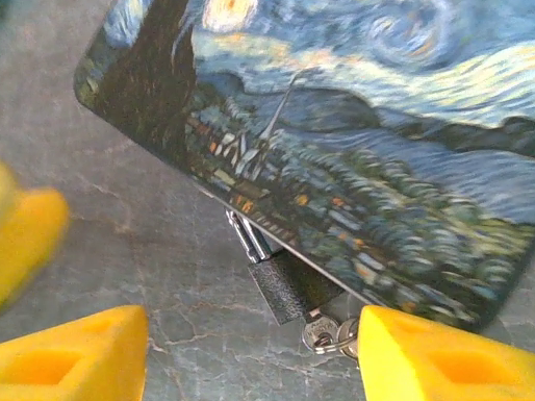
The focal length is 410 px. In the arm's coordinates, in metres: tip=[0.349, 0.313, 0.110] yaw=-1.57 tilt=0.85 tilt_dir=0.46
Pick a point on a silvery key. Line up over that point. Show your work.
Silvery key: pixel (324, 330)
Where the gripper would land: (353, 310)
Error right in the picture ≈ -0.013 m
Error up in the picture ≈ -0.009 m
Picture right, in the arm's axes = (cos(yaw), sin(yaw)) = (cos(-1.57), sin(-1.57)) = (0.001, -1.000)
Picture up, in the arm's axes = (-sin(yaw), cos(yaw)) = (1.000, 0.001)
Move = error right × picture right + error up × picture up = -0.013 × (0.001, -1.000) + (-0.009) × (1.000, 0.001) = (-0.009, 0.013) m
Goal = tip + move = (0.349, 0.313) + (-0.009, 0.013) = (0.340, 0.326) m
Distance to move = √((-0.009)² + 0.013²) = 0.016 m
Lined up before the move (within 0.02 m)? 0.016 < 0.02, so yes
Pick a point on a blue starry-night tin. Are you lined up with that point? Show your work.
Blue starry-night tin: pixel (374, 82)
Where the gripper would land: (353, 310)
Error right in the picture ≈ 0.029 m
Error up in the picture ≈ 0.063 m
Picture right, in the arm's axes = (cos(yaw), sin(yaw)) = (cos(-1.57), sin(-1.57)) = (0.001, -1.000)
Picture up, in the arm's axes = (-sin(yaw), cos(yaw)) = (1.000, 0.001)
Move = error right × picture right + error up × picture up = 0.029 × (0.001, -1.000) + 0.063 × (1.000, 0.001) = (0.063, -0.029) m
Goal = tip + move = (0.349, 0.313) + (0.063, -0.029) = (0.412, 0.284) m
Distance to move = √(0.063² + (-0.029)²) = 0.069 m
Lined up (within 0.02 m)? 0.069 ≥ 0.02, so no
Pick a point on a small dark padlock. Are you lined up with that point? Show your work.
Small dark padlock: pixel (280, 286)
Where the gripper would land: (353, 310)
Error right in the picture ≈ -0.028 m
Error up in the picture ≈ 0.010 m
Picture right, in the arm's axes = (cos(yaw), sin(yaw)) = (cos(-1.57), sin(-1.57)) = (0.001, -1.000)
Picture up, in the arm's axes = (-sin(yaw), cos(yaw)) = (1.000, 0.001)
Move = error right × picture right + error up × picture up = -0.028 × (0.001, -1.000) + 0.010 × (1.000, 0.001) = (0.010, 0.028) m
Goal = tip + move = (0.349, 0.313) + (0.010, 0.028) = (0.359, 0.341) m
Distance to move = √(0.010² + 0.028²) = 0.030 m
Lined up (within 0.02 m)? 0.030 ≥ 0.02, so no
